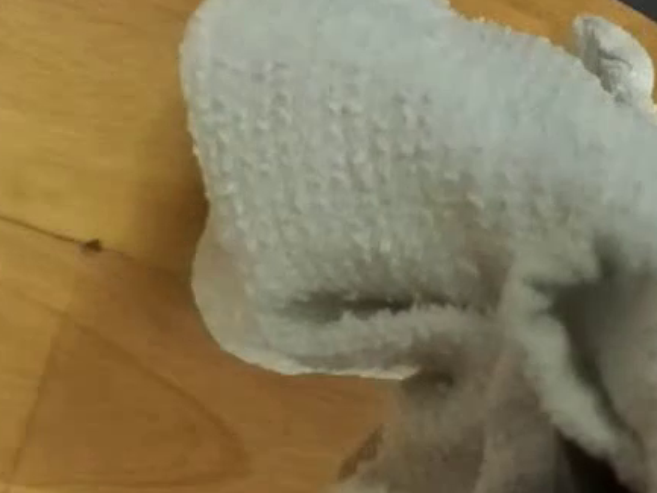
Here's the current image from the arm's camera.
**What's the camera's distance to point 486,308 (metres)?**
0.165 metres.

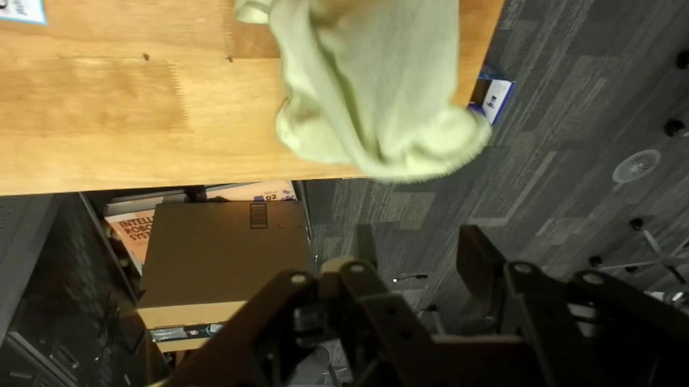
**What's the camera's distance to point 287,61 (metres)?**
0.336 metres.

